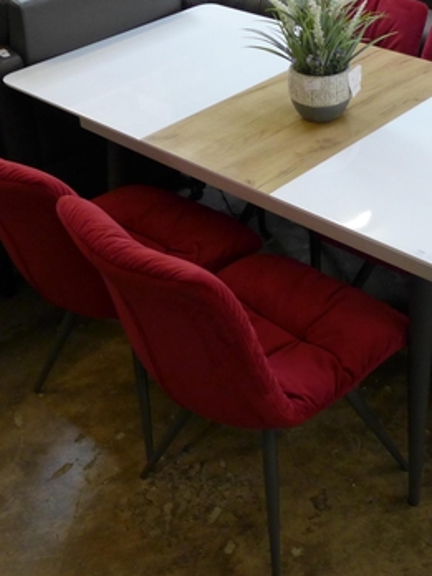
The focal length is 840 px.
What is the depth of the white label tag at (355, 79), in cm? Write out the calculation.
Opposite edges: (355, 65), (355, 97)
Real size ≈ 7.3 cm
Size in pixels = 97 - 65 = 32 px
Depth = focal length × real size / size in pixels = 840 × 7.3 / 32 = 191.6 cm
